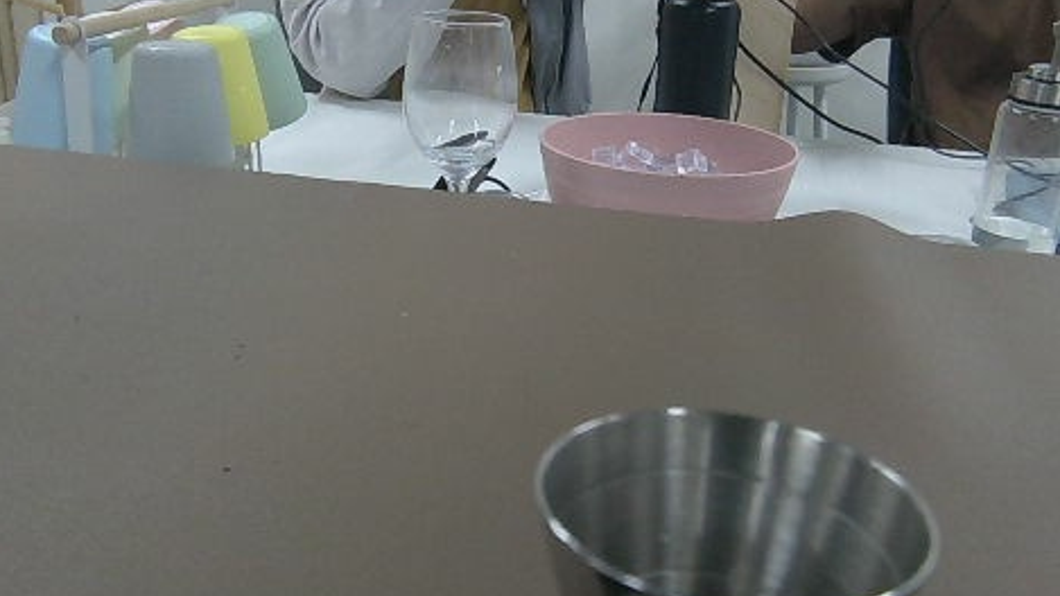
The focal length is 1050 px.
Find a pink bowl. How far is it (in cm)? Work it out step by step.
Position in the image: (708, 199)
Edge pixels: (544, 154), (792, 174)
Span in pixels = √((792 − 544)² + (174 − 154)²) = 249 px
True span ≈ 17.6 cm
Distance from the camera = focal length × true span / span in pixels = 1050 × 17.6 / 249 = 74.2 cm
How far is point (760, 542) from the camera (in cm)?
14.8
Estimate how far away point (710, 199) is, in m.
0.719
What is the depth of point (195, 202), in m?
0.589
